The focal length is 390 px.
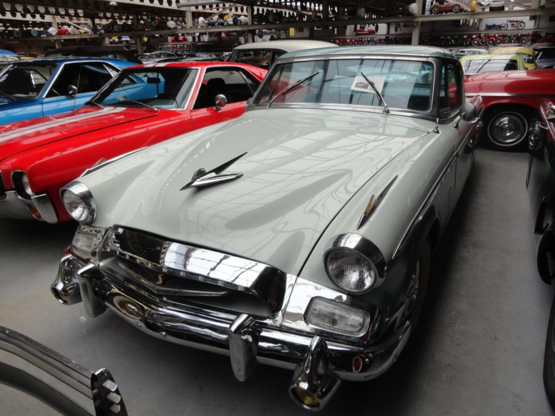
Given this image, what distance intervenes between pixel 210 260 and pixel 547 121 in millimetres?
2540

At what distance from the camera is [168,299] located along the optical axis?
1.69m

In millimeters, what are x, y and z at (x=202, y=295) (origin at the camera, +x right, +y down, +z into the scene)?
(-306, 360, 1610)

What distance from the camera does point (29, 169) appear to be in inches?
105

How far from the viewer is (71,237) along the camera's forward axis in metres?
3.43

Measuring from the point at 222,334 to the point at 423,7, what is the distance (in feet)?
52.1

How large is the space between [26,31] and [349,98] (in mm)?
20284

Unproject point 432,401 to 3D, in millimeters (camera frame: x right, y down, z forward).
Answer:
(685, 855, 1741)

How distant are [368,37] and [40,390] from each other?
14.2 metres

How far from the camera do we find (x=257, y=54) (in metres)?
7.02

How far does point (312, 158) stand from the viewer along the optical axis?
2100mm

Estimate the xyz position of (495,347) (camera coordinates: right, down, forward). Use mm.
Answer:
(1130, 725, 2037)

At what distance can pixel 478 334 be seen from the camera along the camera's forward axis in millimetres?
2139

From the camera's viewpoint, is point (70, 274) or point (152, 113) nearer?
point (70, 274)

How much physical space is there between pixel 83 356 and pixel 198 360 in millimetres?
628

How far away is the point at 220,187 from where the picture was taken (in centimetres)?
187

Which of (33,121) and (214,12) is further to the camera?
(214,12)

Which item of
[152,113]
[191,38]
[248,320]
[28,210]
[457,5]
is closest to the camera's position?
[248,320]

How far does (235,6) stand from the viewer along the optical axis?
75.1 feet

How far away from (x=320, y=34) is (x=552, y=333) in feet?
53.8

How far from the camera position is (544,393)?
5.78 ft

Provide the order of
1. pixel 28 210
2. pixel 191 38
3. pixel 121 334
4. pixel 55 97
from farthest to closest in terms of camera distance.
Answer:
pixel 191 38 → pixel 55 97 → pixel 28 210 → pixel 121 334
